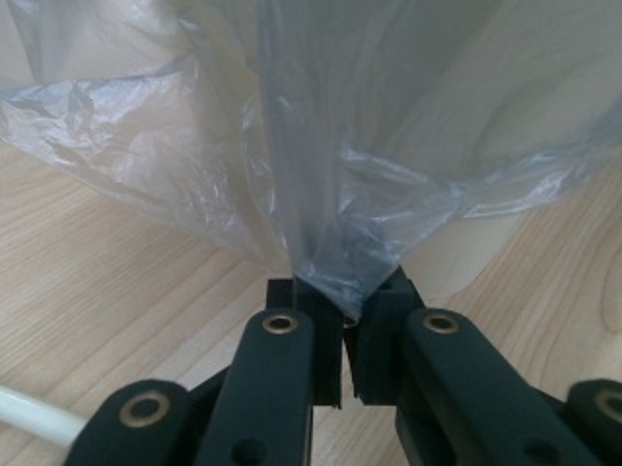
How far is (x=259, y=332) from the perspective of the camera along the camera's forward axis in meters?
0.071

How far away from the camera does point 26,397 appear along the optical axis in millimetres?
141

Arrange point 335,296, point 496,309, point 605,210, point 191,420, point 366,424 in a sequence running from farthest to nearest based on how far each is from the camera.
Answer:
point 605,210, point 496,309, point 366,424, point 335,296, point 191,420

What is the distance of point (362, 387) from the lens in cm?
8.2

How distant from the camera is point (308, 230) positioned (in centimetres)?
9.0

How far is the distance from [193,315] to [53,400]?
0.181 feet

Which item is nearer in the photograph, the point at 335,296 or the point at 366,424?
the point at 335,296

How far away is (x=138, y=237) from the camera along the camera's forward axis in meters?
0.179

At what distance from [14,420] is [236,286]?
8.7cm

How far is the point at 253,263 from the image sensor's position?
169mm

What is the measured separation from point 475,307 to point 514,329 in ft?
0.047

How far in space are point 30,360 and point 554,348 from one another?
187mm

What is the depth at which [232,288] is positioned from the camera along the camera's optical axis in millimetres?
164

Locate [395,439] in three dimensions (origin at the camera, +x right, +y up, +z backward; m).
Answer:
(0.026, -0.065, -0.133)

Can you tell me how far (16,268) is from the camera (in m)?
0.172

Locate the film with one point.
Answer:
(345, 263)

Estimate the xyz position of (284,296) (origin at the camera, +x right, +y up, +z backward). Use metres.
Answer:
(-0.006, -0.013, -0.090)

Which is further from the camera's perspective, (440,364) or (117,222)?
(117,222)
